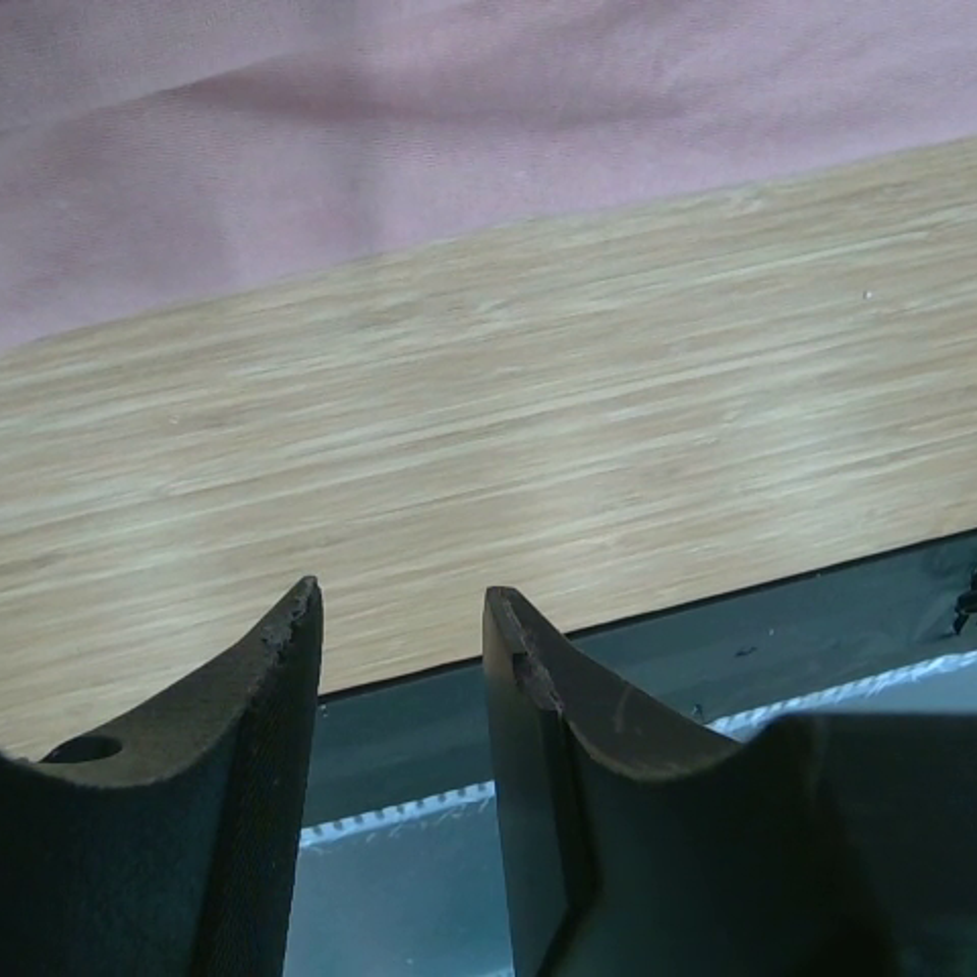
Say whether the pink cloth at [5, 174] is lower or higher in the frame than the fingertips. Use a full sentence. In the frame, the pink cloth at [5, 174] appears higher than the fingertips.
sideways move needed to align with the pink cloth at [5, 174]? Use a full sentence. The sideways correction needed to align the end effector with the pink cloth at [5, 174] is 8.8 centimeters left.
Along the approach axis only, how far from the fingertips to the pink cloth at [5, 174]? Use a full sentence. Moving straight along its axis, the tool tip reaches the level of the pink cloth at [5, 174] after 8.4 centimeters.
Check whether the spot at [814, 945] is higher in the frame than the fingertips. No.
